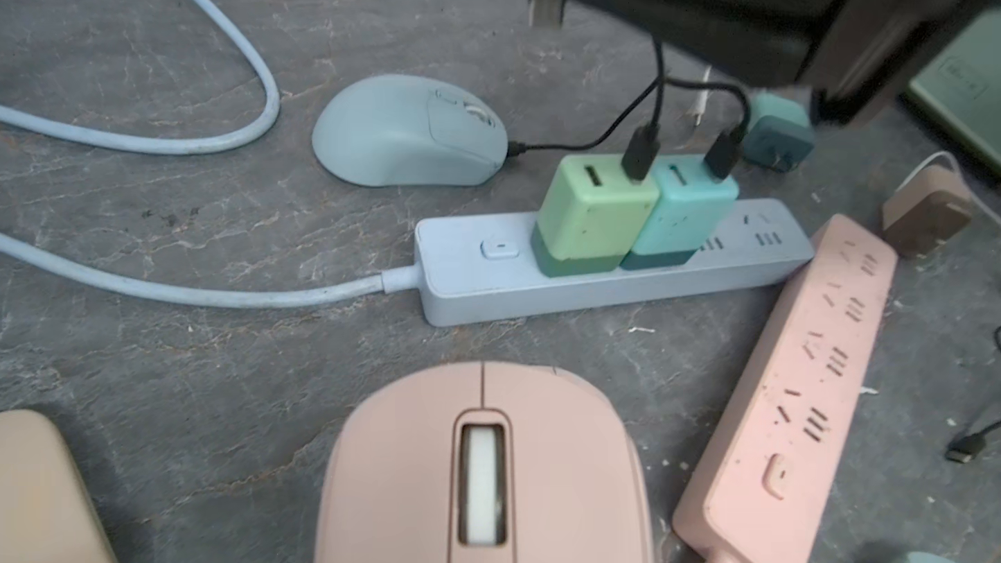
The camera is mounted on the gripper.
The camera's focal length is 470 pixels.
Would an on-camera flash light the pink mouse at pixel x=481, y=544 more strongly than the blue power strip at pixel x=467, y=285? Yes
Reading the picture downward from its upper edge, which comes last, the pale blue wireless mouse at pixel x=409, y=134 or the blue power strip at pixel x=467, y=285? The blue power strip
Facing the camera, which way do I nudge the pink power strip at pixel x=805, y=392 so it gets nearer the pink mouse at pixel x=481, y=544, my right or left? Right
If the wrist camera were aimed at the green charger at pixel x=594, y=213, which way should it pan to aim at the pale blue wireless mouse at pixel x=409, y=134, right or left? Left
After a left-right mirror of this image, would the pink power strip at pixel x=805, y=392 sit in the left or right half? Left
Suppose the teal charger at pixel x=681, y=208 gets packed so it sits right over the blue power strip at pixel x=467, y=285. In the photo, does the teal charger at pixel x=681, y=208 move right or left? Left
